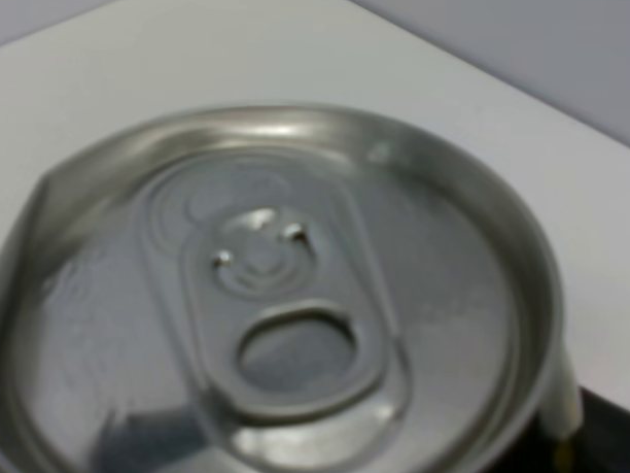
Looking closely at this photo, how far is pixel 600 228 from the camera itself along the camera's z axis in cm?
31.5

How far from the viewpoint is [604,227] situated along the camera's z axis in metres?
0.315

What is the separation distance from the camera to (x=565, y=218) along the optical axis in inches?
12.57

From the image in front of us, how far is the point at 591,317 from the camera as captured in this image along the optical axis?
0.272 metres

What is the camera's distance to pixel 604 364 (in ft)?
0.837

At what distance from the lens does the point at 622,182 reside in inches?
13.46

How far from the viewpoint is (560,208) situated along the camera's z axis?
0.325 metres

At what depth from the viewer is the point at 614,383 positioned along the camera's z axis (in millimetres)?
249

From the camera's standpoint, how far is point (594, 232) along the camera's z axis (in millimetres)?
313
